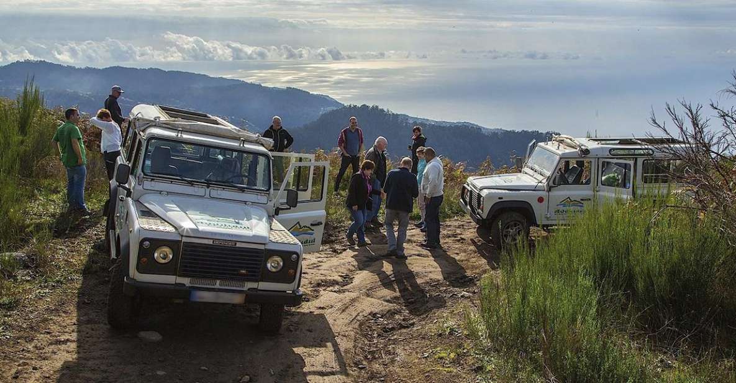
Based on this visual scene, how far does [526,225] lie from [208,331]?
6493 millimetres

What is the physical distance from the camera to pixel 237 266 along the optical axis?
6918 mm

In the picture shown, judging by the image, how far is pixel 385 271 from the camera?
10.6m

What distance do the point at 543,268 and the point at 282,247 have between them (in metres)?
3.06

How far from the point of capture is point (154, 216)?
23.6 feet

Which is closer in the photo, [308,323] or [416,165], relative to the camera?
[308,323]

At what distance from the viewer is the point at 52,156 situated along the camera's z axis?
14.3 meters

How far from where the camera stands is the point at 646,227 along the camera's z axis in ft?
27.3

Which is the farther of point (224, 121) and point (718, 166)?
point (224, 121)

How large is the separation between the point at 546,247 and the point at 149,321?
4.83 metres

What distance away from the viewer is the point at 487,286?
788cm

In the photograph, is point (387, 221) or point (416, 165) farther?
point (416, 165)

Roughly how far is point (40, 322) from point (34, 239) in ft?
8.12

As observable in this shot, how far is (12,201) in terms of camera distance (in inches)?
376

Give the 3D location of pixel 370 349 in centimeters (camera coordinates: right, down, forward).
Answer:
(3, 181, 773)

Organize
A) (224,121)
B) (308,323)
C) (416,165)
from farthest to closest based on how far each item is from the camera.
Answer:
(416,165) > (224,121) > (308,323)

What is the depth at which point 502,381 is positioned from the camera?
6293mm

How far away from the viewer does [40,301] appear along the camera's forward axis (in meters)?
7.85

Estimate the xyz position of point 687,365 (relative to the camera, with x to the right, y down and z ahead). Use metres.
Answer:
(3.05, 1.66, 6.45)

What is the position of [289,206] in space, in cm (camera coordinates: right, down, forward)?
(-97, 19, 841)

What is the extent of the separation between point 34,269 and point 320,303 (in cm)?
373

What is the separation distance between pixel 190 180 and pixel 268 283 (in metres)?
1.82

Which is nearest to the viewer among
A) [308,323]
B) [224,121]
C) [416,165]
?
[308,323]
